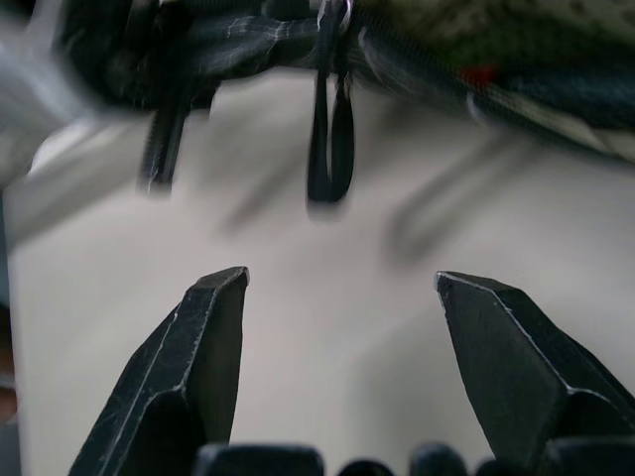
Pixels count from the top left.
The range from the camera to the spot at (64, 36) is twelve centimetres.
Of the pair the spot at (121, 36) and the spot at (568, 416), the one farther out is the spot at (121, 36).
From the lens, the spot at (547, 354) is about six centimetres away.
